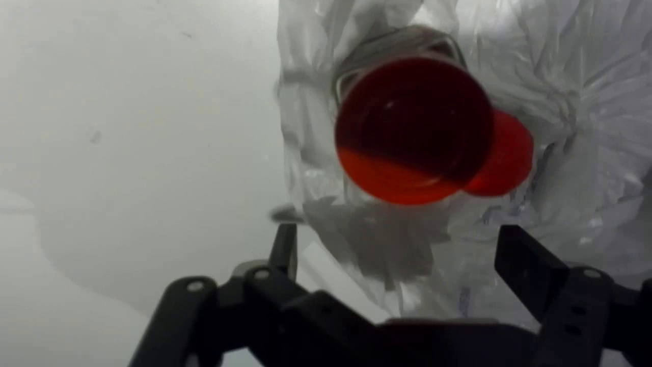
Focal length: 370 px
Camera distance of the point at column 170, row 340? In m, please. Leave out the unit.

0.087

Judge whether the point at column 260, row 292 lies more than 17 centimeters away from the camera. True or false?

false

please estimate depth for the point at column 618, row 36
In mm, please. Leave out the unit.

171

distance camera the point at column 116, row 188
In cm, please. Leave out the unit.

25.9

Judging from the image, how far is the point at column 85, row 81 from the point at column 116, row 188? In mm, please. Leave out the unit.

73

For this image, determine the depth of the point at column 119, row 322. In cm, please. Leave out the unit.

32.3

